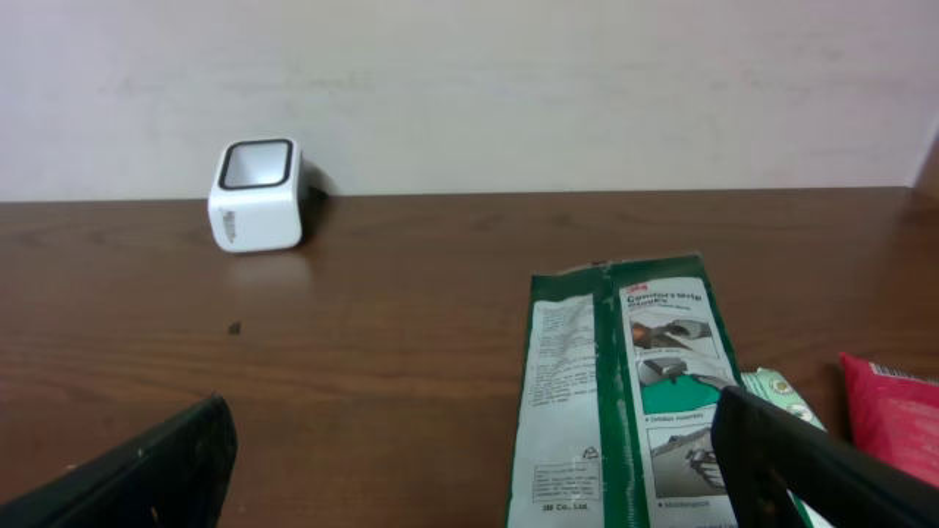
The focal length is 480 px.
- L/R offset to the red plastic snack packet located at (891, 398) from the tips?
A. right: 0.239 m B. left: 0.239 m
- A.
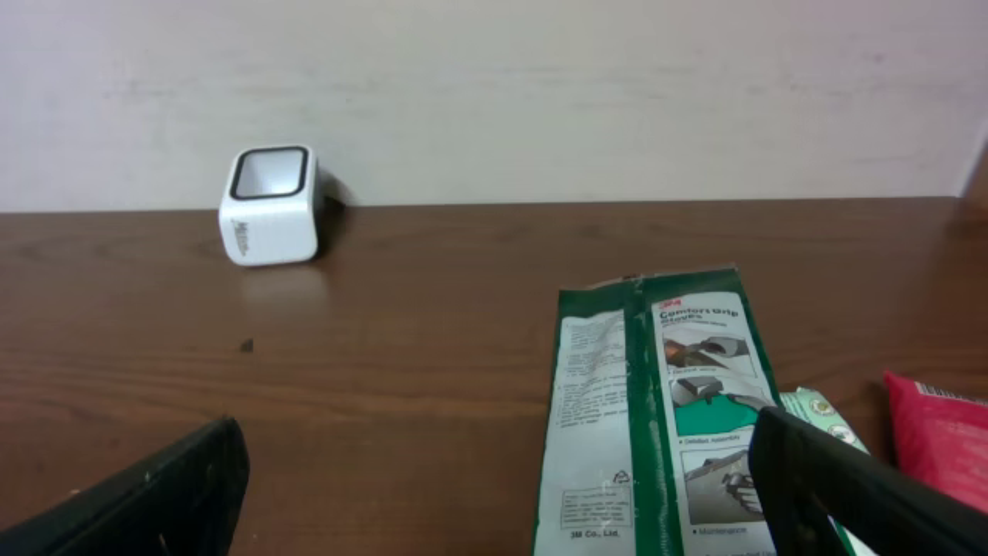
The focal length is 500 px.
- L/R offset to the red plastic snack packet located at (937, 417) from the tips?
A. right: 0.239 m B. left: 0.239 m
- A.
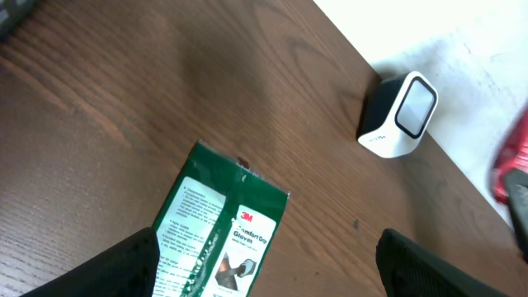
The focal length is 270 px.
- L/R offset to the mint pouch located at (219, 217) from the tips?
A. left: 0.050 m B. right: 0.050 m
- A.
